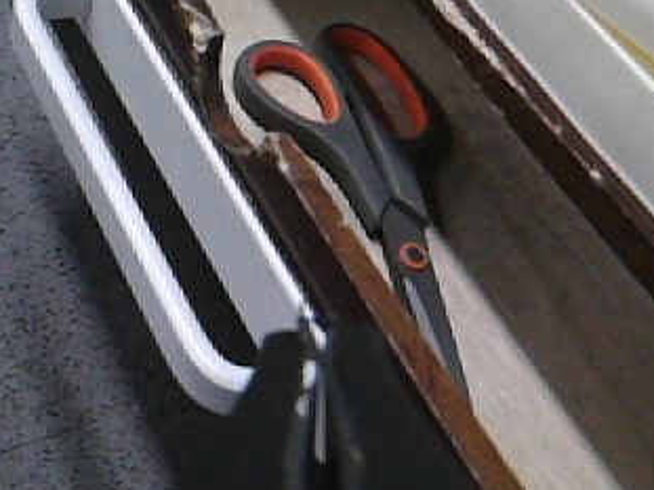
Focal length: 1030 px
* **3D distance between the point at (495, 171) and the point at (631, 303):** 0.07 metres
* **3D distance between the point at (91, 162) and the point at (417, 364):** 0.11 metres
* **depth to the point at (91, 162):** 0.29 metres
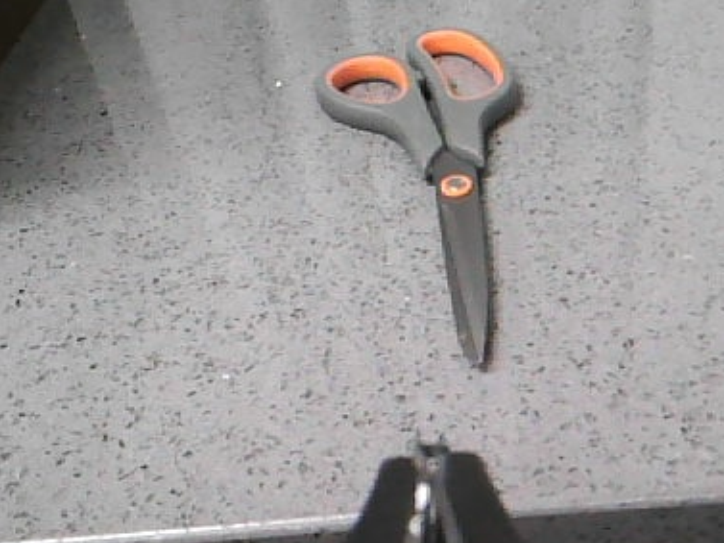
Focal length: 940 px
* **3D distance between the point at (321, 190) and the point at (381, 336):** 0.09 metres
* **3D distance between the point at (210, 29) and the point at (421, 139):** 0.17 metres
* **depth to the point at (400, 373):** 0.27 metres
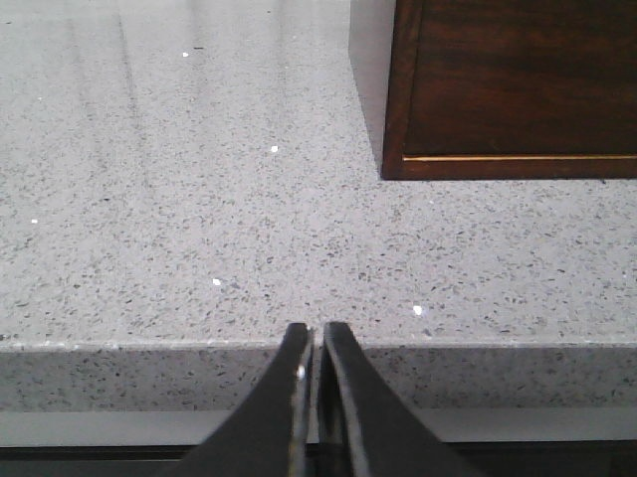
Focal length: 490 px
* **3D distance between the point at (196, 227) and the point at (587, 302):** 0.18 metres
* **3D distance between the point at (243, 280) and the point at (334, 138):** 0.15 metres
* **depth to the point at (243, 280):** 0.22 metres
